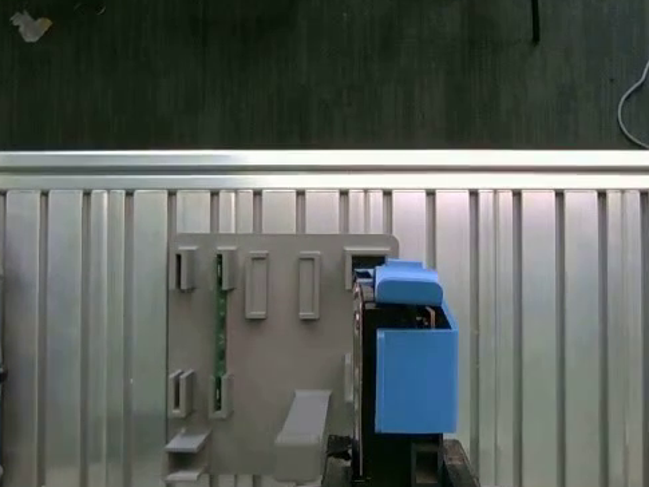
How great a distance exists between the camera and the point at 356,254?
45.9 centimetres

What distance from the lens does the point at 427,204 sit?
485 millimetres

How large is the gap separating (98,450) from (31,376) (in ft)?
0.301

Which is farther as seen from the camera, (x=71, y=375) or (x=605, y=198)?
(x=71, y=375)

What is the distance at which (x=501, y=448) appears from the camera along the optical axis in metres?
0.476

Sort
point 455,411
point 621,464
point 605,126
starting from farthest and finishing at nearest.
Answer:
1. point 605,126
2. point 621,464
3. point 455,411

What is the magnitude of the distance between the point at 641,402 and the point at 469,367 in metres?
0.163

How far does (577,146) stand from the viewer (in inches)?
49.45

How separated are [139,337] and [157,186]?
14.0cm

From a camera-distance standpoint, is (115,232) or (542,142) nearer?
(115,232)

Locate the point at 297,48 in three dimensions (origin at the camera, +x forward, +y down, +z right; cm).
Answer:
(130.5, -48.1, -6.5)

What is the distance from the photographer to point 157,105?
1.338 m

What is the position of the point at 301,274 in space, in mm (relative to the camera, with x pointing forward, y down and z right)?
(472, 28, -20)

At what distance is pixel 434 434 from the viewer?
0.129 meters

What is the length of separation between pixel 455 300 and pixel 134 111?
1116 millimetres

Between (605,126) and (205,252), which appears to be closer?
(205,252)

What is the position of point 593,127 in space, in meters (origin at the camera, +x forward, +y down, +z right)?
(1.254, -0.286, 0.664)

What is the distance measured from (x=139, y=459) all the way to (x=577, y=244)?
0.448 metres

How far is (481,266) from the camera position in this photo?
477mm

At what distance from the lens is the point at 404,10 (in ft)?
4.212

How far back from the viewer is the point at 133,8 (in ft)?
4.405

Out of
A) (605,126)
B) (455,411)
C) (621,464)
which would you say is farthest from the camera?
(605,126)

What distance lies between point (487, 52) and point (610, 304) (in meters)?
0.970
